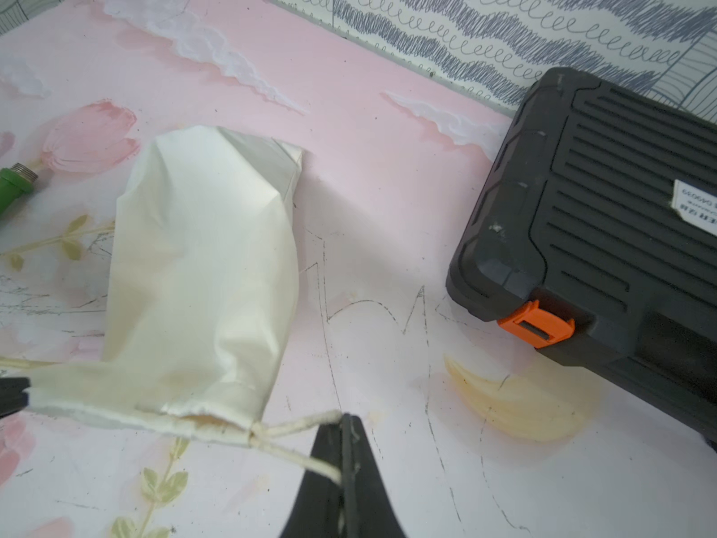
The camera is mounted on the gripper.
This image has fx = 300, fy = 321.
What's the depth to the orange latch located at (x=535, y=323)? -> approx. 24.6cm
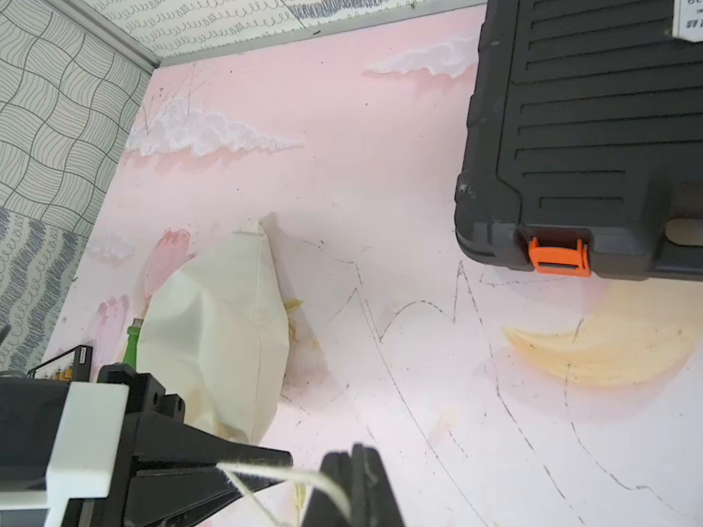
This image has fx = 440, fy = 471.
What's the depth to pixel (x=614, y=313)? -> approx. 32.6cm
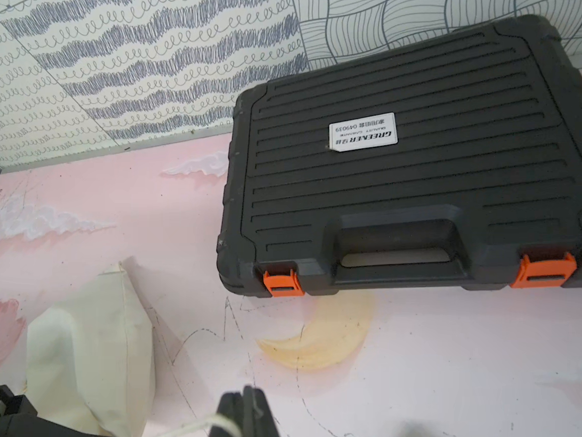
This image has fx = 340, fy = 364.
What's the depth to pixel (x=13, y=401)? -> approx. 22.1cm
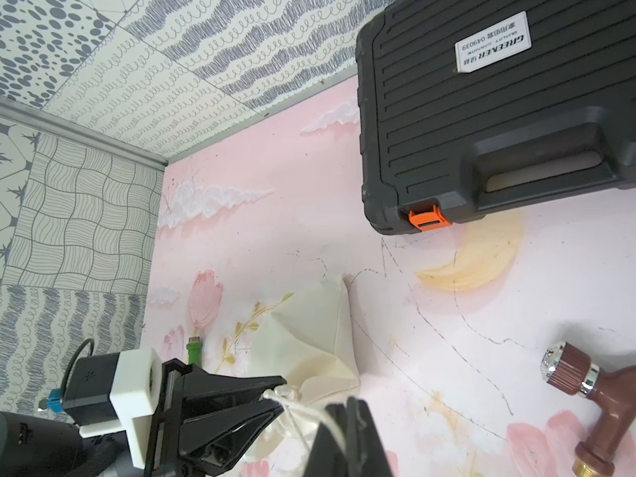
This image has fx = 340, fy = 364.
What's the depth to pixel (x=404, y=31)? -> approx. 40.2cm
